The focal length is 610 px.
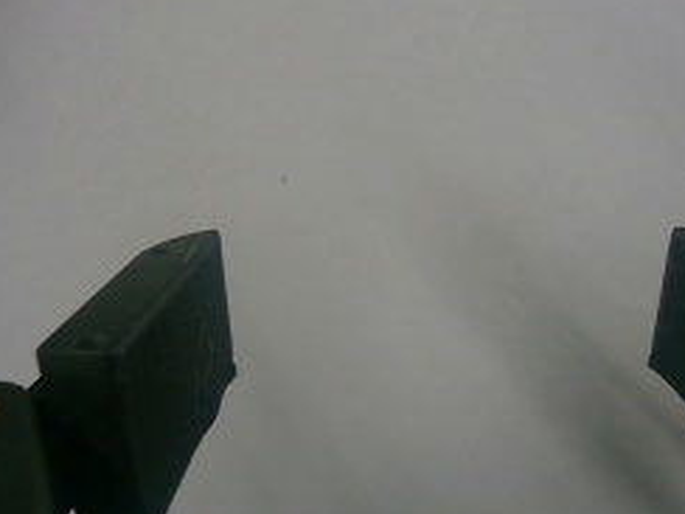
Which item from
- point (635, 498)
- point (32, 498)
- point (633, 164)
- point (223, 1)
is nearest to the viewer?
point (32, 498)

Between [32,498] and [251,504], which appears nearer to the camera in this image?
[32,498]

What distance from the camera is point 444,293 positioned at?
15.3cm

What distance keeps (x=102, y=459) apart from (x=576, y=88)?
143 millimetres

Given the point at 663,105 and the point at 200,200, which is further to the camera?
the point at 200,200

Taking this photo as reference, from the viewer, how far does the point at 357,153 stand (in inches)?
6.99

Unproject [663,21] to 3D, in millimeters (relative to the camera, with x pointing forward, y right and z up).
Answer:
(158, 86, 63)

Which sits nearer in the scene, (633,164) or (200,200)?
(633,164)

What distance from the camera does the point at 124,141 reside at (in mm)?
213

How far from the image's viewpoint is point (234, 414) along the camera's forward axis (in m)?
0.16

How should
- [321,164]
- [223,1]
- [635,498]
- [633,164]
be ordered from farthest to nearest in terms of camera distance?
[223,1] > [321,164] > [633,164] > [635,498]

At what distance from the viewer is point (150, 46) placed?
0.737 feet

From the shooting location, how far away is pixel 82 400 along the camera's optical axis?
0.07 meters

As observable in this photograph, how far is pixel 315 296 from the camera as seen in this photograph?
166mm

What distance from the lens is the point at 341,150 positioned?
7.08 inches

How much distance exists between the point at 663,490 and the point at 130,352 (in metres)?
0.11

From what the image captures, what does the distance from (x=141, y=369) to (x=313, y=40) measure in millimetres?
149

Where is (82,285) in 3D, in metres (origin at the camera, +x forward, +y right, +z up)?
(0.197, -0.080, -0.009)

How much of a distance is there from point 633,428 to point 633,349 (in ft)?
0.06

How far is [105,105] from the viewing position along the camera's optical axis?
0.22 meters

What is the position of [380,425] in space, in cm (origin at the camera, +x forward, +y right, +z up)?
(14.8, 0.9, -4.1)

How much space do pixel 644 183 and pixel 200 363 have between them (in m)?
0.11

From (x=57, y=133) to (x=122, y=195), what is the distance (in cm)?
4.3
